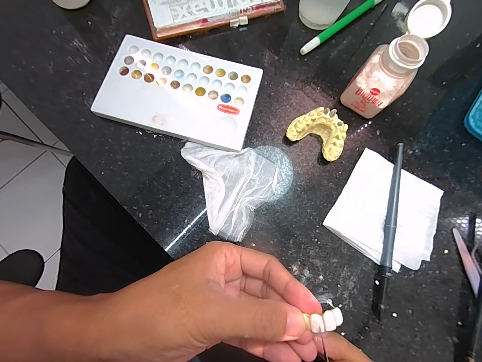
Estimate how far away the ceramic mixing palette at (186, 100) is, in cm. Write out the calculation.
Edges: (106, 73), (252, 113)
Actual size ≈ 15.6 cm
Size in the image = sqrt((252 - 106)^2 + (113 - 73)^2) = 151 px
Focal length ≈ 210 px
Distance = focal length * actual size / size in the image = 210 * 15.6 / 151 = 21.7 cm
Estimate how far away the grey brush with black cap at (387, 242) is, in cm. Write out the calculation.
Edges: (403, 145), (376, 317)
Actual size ≈ 16.4 cm
Size in the image = sqrt((403 - 376)^2 + (317 - 145)^2) = 174 px
Distance = focal length * actual size / size in the image = 210 * 16.4 / 174 = 19.8 cm
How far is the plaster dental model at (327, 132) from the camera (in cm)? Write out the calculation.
Edges: (290, 123), (342, 151)
Actual size ≈ 5.8 cm
Size in the image = sqrt((342 - 290)^2 + (151 - 123)^2) = 59 px
Distance = focal length * actual size / size in the image = 210 * 5.8 / 59 = 20.6 cm
